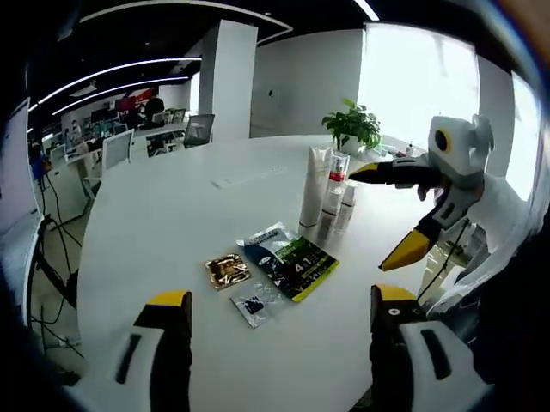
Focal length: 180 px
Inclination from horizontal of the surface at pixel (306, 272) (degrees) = 1
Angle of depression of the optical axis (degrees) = 32
